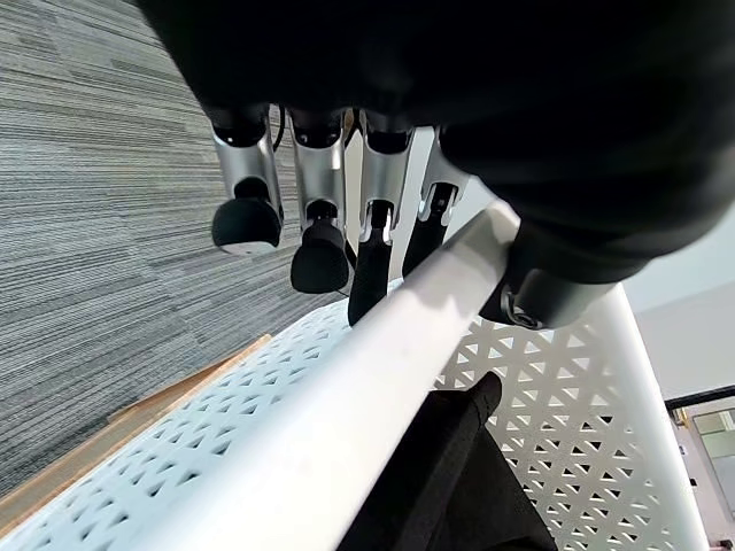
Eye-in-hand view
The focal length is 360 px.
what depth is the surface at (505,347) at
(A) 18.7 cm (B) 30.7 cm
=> A
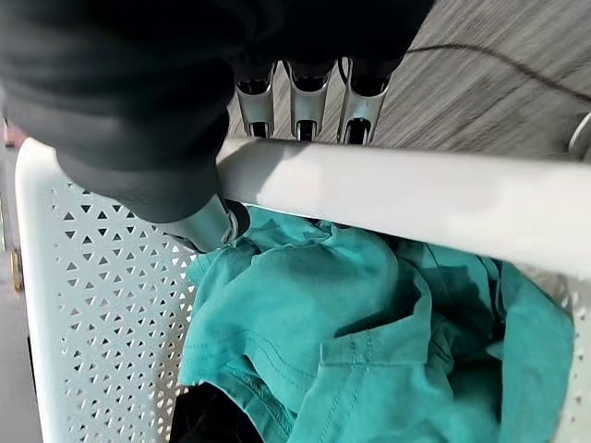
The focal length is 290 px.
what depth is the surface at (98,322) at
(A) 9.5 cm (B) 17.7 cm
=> B
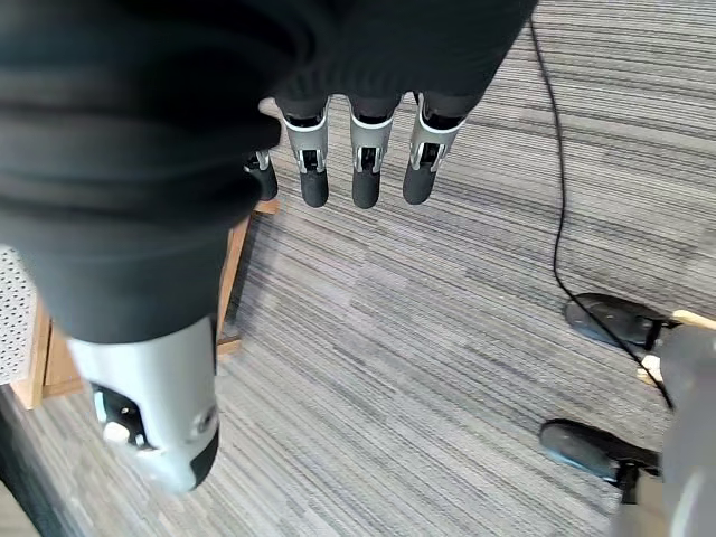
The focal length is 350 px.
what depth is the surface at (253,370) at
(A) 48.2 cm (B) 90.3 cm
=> B
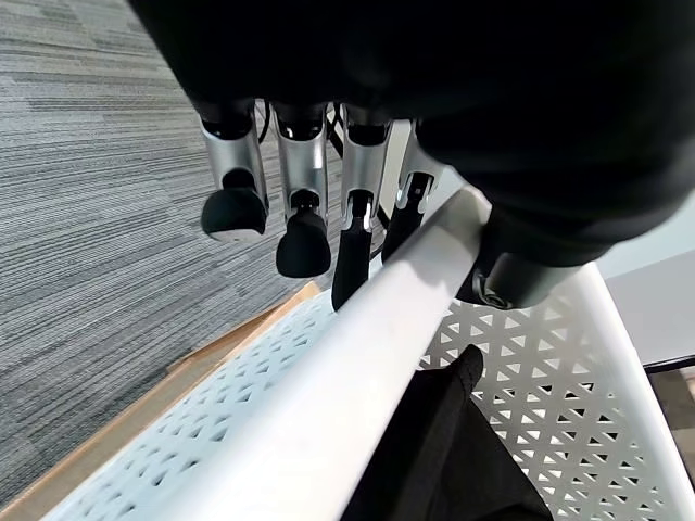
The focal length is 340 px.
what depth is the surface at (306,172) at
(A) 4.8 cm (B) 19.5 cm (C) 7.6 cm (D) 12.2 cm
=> D
